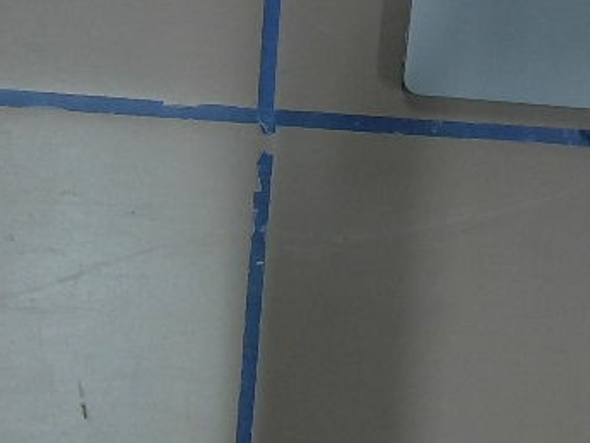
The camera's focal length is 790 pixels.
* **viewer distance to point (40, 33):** 46 centimeters
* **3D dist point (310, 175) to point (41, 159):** 16 centimeters
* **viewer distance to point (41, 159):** 48 centimeters
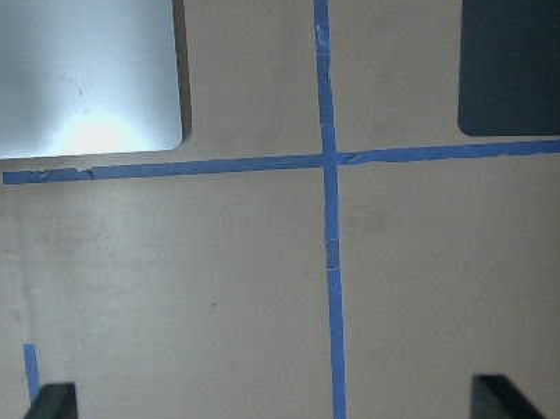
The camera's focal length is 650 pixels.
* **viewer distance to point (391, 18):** 45 centimeters
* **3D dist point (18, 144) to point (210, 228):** 16 centimeters
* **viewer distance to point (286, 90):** 47 centimeters
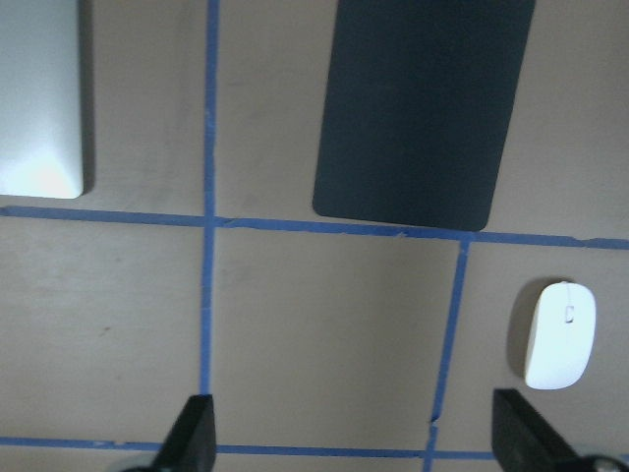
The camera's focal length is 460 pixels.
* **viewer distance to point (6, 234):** 41 centimeters
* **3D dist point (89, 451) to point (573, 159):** 55 centimeters
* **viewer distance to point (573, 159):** 41 centimeters
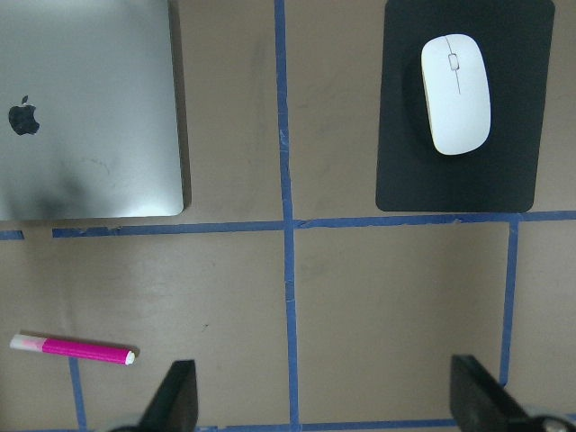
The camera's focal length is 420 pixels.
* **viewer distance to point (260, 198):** 44 centimeters
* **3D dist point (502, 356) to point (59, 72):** 55 centimeters
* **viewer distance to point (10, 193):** 43 centimeters
